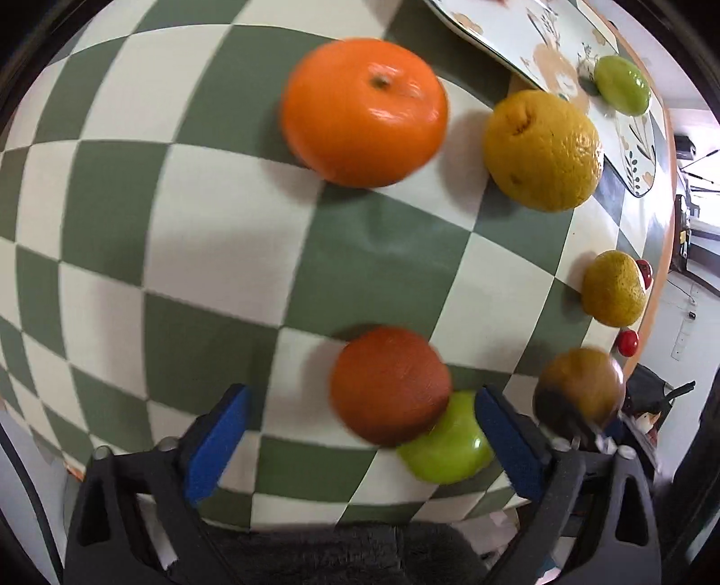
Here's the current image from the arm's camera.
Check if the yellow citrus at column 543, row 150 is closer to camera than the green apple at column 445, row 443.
Yes.
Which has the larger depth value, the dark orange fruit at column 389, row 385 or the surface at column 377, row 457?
The surface at column 377, row 457.
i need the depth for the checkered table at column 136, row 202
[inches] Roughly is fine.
3 in.
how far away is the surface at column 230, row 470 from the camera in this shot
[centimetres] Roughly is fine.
14 cm.
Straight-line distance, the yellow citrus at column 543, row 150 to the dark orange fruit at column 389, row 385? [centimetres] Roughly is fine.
11 cm.
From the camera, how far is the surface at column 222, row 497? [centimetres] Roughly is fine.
15 cm.
